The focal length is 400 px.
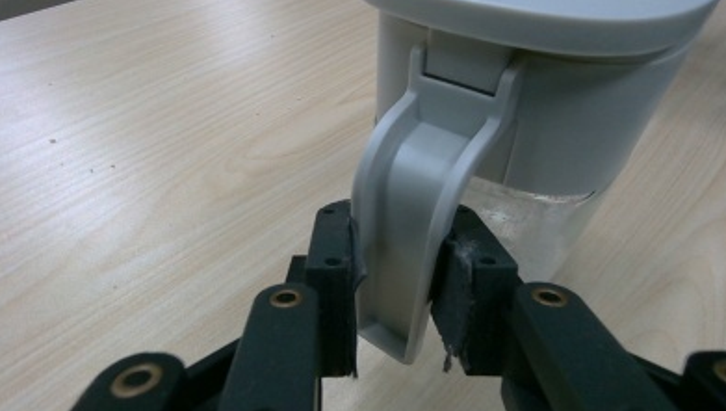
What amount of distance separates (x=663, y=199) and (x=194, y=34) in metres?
0.352

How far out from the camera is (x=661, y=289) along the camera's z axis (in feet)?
0.532

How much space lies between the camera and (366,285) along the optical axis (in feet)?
0.312

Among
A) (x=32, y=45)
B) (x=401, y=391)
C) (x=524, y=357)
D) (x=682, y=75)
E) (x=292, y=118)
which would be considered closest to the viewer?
(x=524, y=357)

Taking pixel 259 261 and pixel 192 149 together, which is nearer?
pixel 259 261

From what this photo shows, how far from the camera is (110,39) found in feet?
1.089

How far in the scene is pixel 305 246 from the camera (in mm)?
180

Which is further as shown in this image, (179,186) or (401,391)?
(179,186)

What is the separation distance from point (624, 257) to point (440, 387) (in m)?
0.101

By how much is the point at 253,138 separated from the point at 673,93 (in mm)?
271

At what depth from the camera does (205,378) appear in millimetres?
65

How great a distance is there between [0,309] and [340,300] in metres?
0.165

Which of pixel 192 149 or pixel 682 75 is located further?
pixel 682 75

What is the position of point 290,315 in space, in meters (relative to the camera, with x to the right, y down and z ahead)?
(-0.012, 0.018, 0.066)

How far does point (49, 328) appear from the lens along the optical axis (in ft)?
0.503

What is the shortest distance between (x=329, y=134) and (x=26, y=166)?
168mm

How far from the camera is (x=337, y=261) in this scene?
0.254ft

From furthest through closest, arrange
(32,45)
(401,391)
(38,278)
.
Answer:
1. (32,45)
2. (38,278)
3. (401,391)

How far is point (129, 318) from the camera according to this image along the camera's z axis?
0.510 ft

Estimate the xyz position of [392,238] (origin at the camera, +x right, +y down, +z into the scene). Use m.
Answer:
(0.006, 0.007, 0.085)

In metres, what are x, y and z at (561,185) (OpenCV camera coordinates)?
(0.041, -0.004, 0.083)

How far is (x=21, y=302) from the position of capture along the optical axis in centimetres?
16.1

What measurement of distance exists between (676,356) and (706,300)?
0.105ft
